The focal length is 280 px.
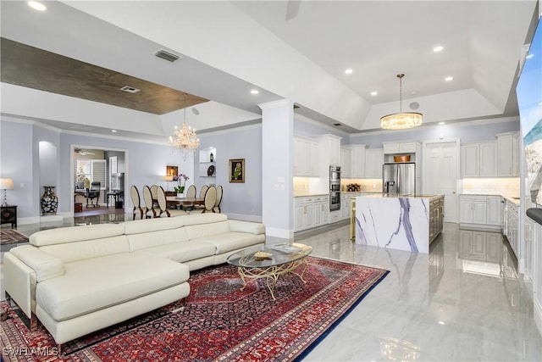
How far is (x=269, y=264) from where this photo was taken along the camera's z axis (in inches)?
116

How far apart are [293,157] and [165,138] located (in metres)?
6.52

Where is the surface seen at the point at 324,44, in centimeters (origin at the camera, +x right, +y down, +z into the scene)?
(98, -249, 516)

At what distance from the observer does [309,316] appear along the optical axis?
2611 mm

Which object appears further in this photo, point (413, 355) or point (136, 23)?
point (136, 23)

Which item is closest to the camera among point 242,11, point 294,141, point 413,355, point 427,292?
point 413,355

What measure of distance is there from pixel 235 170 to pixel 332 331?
7.11m

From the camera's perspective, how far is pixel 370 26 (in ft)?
15.0

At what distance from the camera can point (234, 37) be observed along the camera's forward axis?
4418 millimetres

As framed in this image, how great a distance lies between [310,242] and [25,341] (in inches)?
177

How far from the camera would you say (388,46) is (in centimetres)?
518

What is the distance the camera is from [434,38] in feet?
16.0

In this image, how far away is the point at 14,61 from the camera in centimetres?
551

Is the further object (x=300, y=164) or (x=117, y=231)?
(x=300, y=164)

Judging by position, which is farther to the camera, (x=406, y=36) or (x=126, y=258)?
(x=406, y=36)

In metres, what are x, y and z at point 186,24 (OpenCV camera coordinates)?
(-1.15, -2.13, 3.84)

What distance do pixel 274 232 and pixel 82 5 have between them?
5.07 metres

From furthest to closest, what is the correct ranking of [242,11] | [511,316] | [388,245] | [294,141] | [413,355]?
[294,141], [388,245], [242,11], [511,316], [413,355]

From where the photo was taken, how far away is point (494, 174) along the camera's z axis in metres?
7.69

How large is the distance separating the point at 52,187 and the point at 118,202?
357 centimetres

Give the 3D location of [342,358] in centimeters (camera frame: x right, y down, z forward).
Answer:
(51, 126, 201)

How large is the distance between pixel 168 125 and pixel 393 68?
25.0 ft

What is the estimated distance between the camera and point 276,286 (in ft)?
10.9
